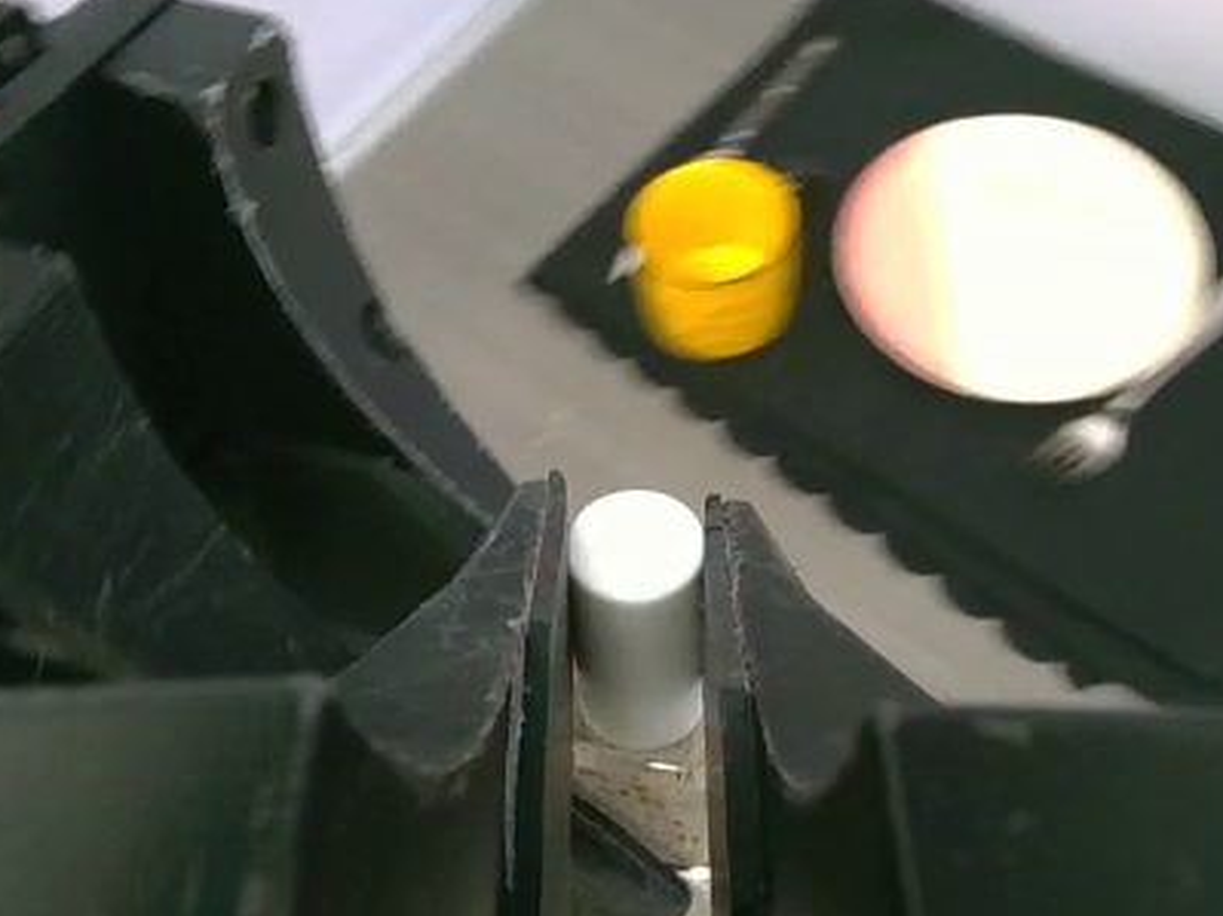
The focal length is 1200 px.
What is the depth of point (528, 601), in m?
0.10
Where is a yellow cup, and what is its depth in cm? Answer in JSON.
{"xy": [715, 228], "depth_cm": 71.0}
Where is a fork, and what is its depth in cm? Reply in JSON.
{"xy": [1089, 442], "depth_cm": 65.8}
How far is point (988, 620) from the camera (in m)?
0.62
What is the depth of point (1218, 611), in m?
0.60
